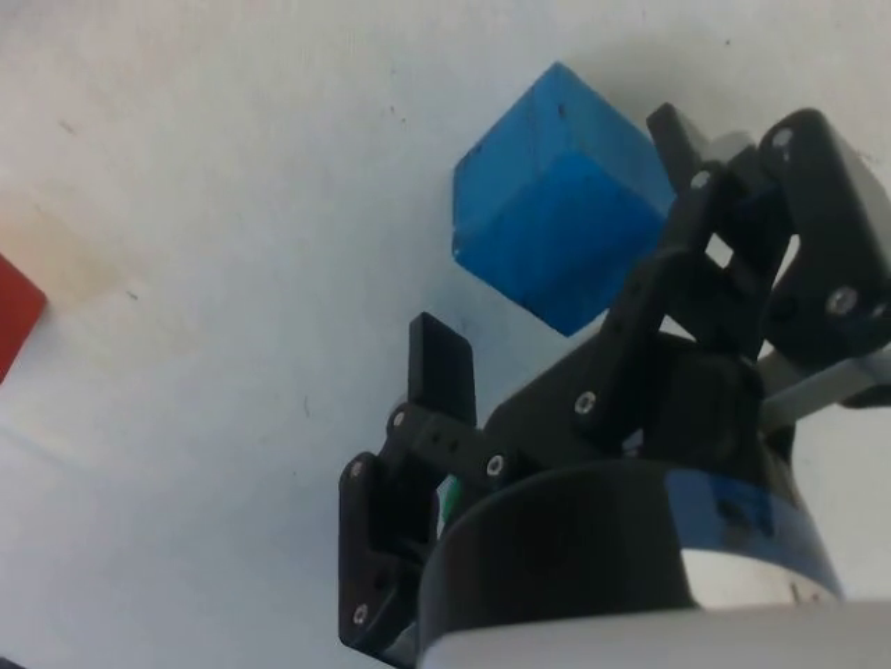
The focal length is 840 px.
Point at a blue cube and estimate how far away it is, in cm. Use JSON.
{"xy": [557, 218], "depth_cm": 23.0}
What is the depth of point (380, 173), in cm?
28.1
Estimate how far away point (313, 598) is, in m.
0.470
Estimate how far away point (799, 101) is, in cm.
26.4
